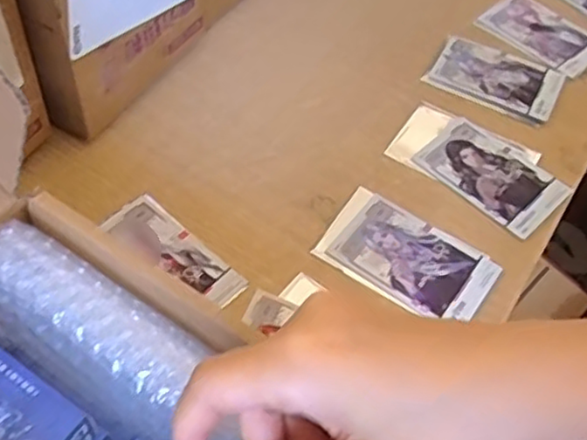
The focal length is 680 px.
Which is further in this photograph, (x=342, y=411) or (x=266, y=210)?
(x=266, y=210)

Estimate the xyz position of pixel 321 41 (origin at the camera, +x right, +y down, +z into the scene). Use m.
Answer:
(0.024, -0.155, 0.587)

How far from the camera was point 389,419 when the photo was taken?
0.209 meters

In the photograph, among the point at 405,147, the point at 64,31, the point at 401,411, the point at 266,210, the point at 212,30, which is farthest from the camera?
the point at 212,30

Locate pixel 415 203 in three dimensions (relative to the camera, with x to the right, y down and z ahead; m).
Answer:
(0.086, -0.011, 0.482)

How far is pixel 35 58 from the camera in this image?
1.382 ft

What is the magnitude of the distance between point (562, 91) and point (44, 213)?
43.3 centimetres

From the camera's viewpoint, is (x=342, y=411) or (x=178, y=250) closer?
(x=342, y=411)

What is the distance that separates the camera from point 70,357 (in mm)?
304

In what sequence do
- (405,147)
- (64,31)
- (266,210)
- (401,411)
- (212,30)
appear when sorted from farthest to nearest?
(212,30)
(405,147)
(266,210)
(64,31)
(401,411)

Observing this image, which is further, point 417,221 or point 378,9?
point 378,9

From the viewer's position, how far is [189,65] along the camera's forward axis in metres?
0.546

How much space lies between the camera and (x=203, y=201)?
0.465 m

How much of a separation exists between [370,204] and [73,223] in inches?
8.78

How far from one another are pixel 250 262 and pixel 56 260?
15.1cm

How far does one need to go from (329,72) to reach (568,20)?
0.783 feet

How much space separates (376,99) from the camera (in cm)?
54.8

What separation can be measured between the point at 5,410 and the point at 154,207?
0.671 feet

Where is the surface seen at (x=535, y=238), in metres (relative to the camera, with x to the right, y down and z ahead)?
(0.167, 0.013, 0.476)

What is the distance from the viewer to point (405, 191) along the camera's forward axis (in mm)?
487

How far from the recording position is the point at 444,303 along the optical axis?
17.14 inches

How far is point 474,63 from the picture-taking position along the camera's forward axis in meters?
0.578

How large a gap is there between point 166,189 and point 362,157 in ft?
0.485
